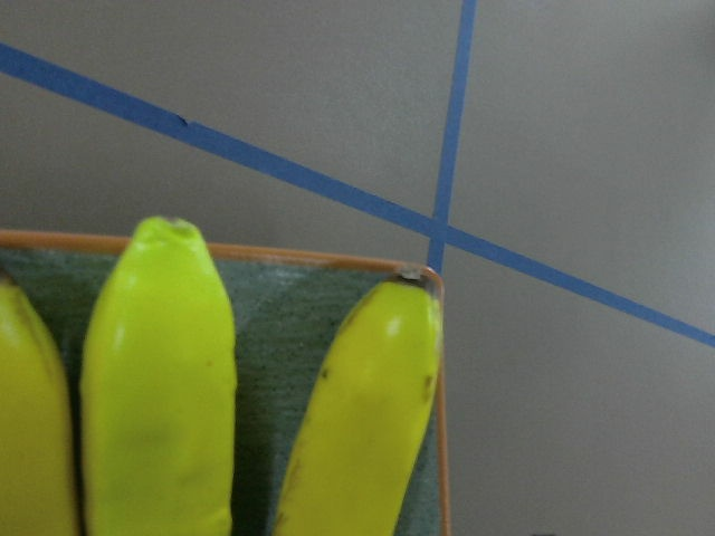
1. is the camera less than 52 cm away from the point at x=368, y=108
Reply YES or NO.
YES.
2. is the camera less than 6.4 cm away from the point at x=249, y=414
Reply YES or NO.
NO.
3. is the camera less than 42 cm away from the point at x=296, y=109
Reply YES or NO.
YES.
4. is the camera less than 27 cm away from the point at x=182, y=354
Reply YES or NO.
YES.
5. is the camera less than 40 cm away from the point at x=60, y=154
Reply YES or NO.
YES.
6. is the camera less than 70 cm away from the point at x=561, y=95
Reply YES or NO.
YES.
